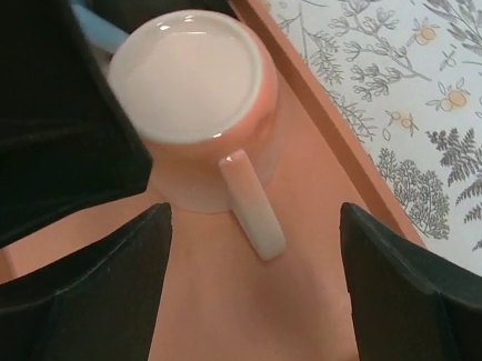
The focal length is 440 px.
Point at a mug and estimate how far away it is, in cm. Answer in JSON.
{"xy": [192, 77], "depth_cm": 20.0}
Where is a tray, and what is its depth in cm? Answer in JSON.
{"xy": [253, 341], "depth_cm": 24.2}
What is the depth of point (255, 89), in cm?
19.7
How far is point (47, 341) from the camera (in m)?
0.065
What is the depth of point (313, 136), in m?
0.286
